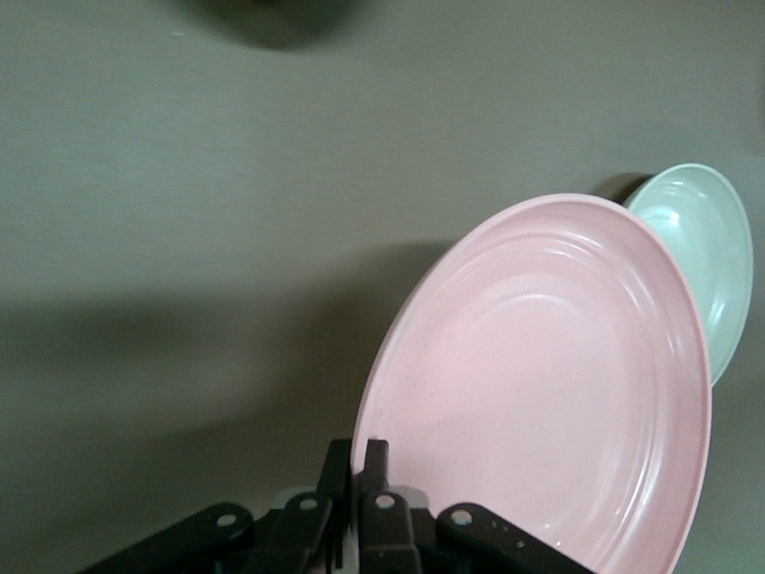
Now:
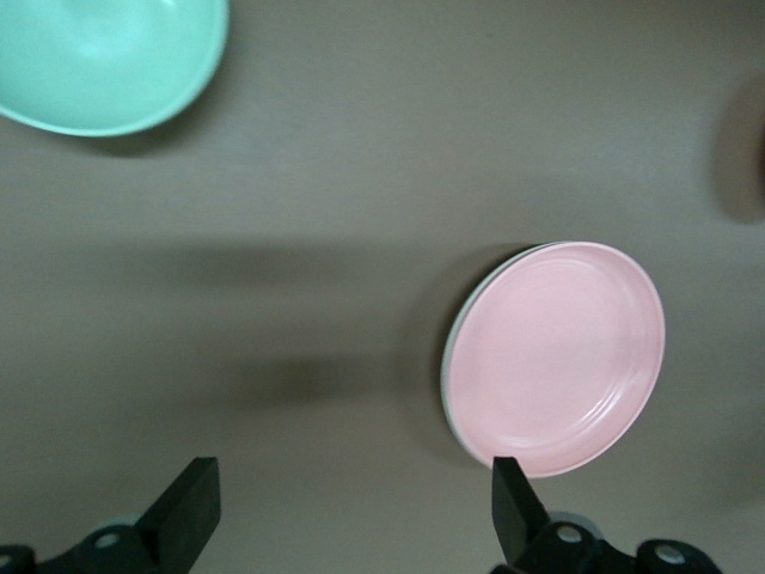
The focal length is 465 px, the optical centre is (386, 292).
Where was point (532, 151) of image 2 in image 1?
[643, 78]
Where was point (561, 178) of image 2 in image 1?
[665, 107]
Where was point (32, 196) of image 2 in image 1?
[168, 92]
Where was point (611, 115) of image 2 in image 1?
[699, 46]
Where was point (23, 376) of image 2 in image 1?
[151, 339]
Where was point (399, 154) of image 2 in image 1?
[540, 72]
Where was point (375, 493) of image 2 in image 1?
hidden
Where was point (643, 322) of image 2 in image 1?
[740, 250]
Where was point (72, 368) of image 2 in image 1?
[212, 326]
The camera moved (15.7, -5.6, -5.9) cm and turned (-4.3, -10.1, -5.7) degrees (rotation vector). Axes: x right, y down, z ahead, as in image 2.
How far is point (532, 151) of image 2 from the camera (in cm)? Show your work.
Same point in image 1: (643, 78)
Lens distortion: small
Corrected for the turn = (643, 78) rotated by (4.3, 10.1, 5.7) degrees = (804, 38)
Shift in x = 804 - 532 = 272 px
Pixels from centre = 804 - 386 = 418 px
Depth = (focal length · move right - pixels from centre · move ahead) / shift = (465 · 15.7 - 418 · (-5.9)) / 272 = (7300.5 - (-2466.2)) / 272 = 9766.7 / 272 = 35.9 cm
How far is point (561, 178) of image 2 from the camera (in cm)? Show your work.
Same point in image 1: (665, 107)
Lens distortion: small
Corrected for the turn = (665, 107) rotated by (4.3, 10.1, 5.7) degrees = (827, 74)
Shift in x = 827 - 561 = 266 px
Pixels from centre = 827 - 386 = 441 px
Depth = (focal length · move right - pixels from centre · move ahead) / shift = (465 · 15.7 - 441 · (-5.9)) / 266 = (7300.5 - (-2601.9)) / 266 = 9902.4 / 266 = 37.2 cm
